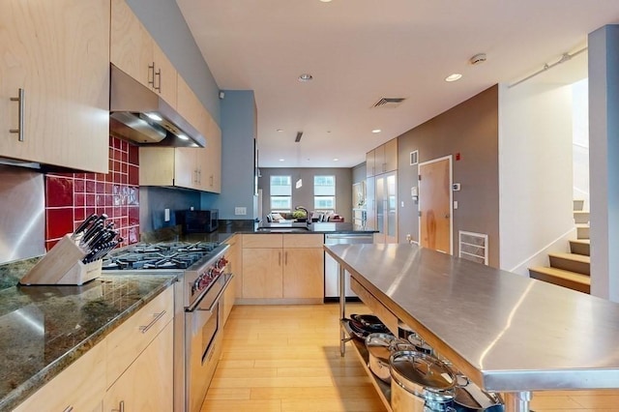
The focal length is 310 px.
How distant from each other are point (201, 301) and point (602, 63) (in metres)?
3.66

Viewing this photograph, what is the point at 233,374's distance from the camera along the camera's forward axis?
84.1 inches

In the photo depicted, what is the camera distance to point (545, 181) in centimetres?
396

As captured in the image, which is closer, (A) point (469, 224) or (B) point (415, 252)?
(B) point (415, 252)

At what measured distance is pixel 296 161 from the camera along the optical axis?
10.7 m

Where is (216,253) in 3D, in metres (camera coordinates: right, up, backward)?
(-0.59, -0.30, -1.99)

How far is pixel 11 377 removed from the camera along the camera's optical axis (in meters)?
0.58

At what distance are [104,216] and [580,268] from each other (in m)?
4.59

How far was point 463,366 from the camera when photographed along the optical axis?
0.67 meters

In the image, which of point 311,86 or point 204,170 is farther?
point 311,86

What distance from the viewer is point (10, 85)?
32.3 inches

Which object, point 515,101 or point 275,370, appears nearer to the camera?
point 275,370

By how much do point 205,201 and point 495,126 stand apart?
3784mm

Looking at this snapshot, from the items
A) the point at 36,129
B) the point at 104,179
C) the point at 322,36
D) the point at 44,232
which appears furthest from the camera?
the point at 322,36

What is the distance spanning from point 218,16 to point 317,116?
2.90 m

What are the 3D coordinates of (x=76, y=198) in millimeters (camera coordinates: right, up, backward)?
(-1189, 37, -1599)

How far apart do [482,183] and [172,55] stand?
392cm

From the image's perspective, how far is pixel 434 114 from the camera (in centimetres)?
526

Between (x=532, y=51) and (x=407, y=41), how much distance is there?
1.32 m

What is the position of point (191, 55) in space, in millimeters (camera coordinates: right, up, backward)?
(-1019, 1293, -2688)

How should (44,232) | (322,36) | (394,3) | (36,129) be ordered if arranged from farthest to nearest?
(322,36) > (394,3) > (44,232) > (36,129)

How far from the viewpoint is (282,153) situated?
9.05 meters

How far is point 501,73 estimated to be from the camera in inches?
141
